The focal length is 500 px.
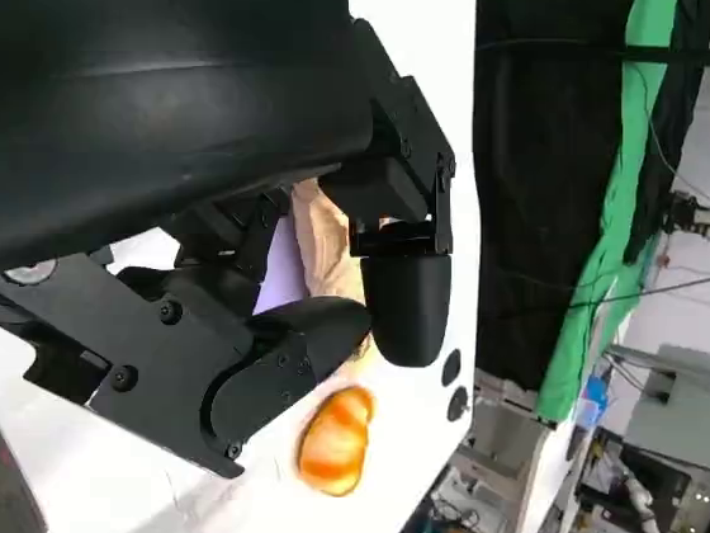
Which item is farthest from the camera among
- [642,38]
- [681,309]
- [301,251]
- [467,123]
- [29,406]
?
[681,309]

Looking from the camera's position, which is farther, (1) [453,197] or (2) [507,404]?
(2) [507,404]

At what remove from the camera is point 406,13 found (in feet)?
1.38

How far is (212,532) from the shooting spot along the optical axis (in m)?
0.37

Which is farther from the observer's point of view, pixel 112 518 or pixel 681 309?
pixel 681 309

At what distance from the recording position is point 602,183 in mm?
845

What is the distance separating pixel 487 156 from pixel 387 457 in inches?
22.53

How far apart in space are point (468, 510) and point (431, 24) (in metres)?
1.97

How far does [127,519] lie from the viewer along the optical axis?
1.015 ft

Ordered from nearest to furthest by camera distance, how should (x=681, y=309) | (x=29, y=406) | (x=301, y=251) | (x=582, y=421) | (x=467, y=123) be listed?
1. (x=29, y=406)
2. (x=301, y=251)
3. (x=467, y=123)
4. (x=582, y=421)
5. (x=681, y=309)

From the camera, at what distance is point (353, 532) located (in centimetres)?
55.6

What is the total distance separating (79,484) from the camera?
27.9 cm

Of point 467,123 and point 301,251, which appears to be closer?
point 301,251

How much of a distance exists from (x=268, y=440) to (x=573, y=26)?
786 mm

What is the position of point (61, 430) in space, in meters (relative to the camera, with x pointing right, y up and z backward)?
(-0.153, -0.086, -0.265)

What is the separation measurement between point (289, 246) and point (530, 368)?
2.476 ft

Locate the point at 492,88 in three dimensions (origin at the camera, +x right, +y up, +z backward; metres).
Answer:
(0.239, 0.310, -0.859)

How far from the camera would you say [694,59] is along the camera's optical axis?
2.185 feet

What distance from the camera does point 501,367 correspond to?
1015mm

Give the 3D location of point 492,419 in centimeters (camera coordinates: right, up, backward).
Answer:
(41.8, -46.6, -148.5)

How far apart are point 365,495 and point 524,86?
693 mm

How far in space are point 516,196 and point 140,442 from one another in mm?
772

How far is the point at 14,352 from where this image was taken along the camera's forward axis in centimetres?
24.0
